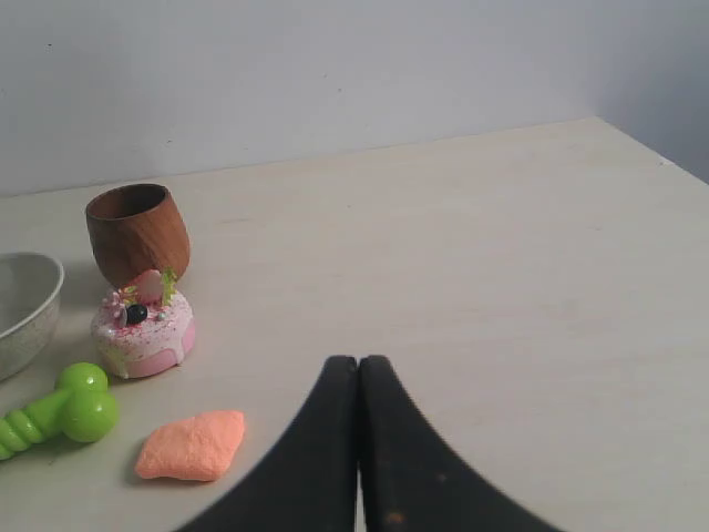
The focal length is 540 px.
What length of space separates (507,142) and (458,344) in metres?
0.380

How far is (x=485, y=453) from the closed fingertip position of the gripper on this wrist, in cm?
22.7

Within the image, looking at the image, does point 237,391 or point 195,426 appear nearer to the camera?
point 195,426

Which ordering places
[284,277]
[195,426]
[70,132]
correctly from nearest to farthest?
1. [195,426]
2. [284,277]
3. [70,132]

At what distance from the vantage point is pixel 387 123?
0.689 m

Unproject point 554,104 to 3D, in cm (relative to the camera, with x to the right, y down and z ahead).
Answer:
(26.2, -18.2, 71.4)

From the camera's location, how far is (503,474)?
304mm

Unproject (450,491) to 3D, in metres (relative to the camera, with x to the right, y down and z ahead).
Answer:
(0.012, 0.031, 0.069)

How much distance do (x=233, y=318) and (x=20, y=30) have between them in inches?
15.62

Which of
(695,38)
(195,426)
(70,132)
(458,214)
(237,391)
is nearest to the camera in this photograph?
(195,426)

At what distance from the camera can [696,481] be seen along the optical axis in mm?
293

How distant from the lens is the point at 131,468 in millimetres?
325

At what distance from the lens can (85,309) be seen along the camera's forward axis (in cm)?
46.1

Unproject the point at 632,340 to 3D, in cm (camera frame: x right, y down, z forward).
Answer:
(19.4, 6.7, 38.3)

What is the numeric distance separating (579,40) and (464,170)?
221mm

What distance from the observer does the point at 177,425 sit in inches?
13.16

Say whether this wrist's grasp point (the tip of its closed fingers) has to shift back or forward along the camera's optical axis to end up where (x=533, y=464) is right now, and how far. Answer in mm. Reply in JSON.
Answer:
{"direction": "forward", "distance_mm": 188}

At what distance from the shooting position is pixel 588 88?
2.326ft

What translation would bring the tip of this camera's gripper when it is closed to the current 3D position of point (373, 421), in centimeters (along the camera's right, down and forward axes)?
(0.2, -0.5, -3.2)

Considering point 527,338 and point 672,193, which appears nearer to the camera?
point 527,338

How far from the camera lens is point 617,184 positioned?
0.576 metres

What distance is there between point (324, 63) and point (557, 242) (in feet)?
1.091

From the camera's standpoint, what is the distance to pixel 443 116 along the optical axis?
697 mm

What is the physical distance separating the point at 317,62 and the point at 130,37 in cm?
20.2

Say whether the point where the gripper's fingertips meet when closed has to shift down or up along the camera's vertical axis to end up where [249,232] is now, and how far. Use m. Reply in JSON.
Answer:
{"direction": "up", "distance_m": 0.046}

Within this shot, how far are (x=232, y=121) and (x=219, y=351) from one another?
1.129 feet

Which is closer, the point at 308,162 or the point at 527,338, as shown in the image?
the point at 527,338
